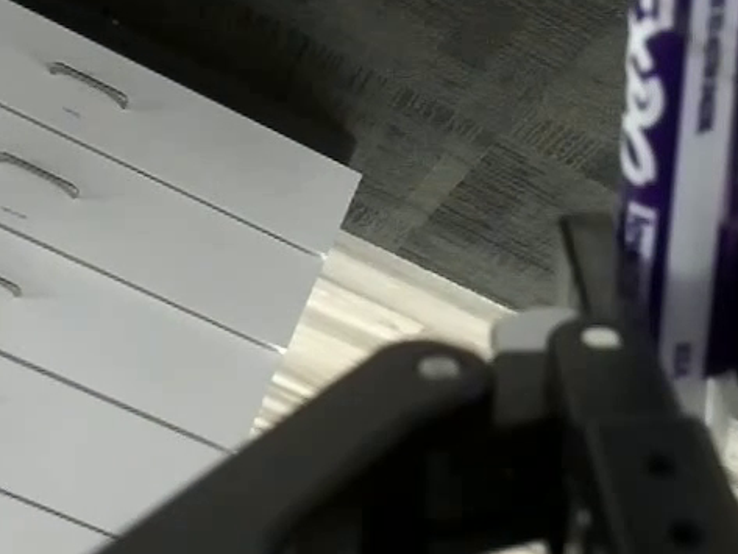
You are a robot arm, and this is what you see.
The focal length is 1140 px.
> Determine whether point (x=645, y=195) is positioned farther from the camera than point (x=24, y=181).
No.
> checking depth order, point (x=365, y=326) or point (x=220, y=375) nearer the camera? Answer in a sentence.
Of the two, point (x=365, y=326) and point (x=220, y=375), the one nearest the camera is point (x=220, y=375).
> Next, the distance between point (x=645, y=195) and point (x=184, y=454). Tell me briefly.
The distance from point (x=645, y=195) to point (x=184, y=454) is 4.5 feet.
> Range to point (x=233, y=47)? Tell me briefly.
By my estimate, point (x=233, y=47) is 5.3 feet from the camera.
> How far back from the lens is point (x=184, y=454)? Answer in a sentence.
Seen from the camera, point (x=184, y=454) lies at a depth of 4.8 feet.
